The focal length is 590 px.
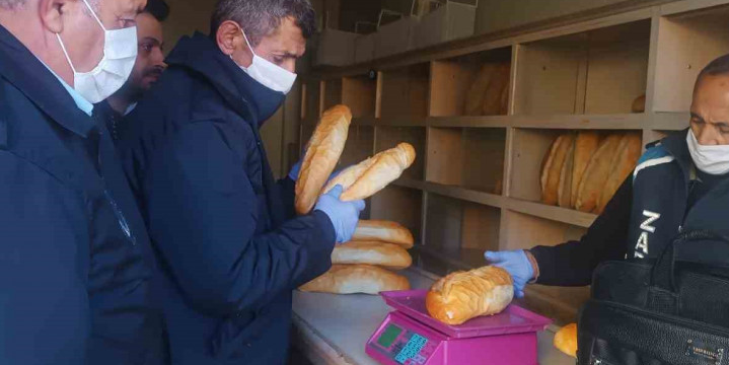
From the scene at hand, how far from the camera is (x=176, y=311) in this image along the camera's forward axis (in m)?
1.46

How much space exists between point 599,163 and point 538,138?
32cm

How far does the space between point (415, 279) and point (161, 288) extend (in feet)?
4.10

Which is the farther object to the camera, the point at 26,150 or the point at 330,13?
the point at 330,13

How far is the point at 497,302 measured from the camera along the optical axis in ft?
4.88

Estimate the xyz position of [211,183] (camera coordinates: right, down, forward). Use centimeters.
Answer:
(-33, 0, 128)

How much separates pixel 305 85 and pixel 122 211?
11.6ft

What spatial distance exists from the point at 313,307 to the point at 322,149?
0.53 metres

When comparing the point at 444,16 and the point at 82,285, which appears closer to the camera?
the point at 82,285

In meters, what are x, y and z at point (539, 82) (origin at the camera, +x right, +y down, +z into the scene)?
(0.72, -0.41, 2.42)

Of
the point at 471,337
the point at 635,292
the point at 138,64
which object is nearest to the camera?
the point at 635,292

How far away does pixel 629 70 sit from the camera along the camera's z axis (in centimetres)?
238

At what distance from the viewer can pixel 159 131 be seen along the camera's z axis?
134 centimetres

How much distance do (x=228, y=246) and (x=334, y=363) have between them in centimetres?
49

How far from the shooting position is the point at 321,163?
73.6 inches

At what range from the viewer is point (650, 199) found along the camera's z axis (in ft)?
5.28

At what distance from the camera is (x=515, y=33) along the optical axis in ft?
7.61

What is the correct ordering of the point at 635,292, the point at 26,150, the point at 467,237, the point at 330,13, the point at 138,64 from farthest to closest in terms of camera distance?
the point at 330,13 → the point at 467,237 → the point at 138,64 → the point at 635,292 → the point at 26,150

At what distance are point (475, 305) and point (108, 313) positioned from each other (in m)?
0.82

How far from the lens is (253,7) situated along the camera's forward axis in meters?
1.54

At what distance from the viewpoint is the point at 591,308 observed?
1092mm

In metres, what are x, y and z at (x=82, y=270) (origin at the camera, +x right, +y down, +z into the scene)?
(-0.37, 0.12, 0.79)
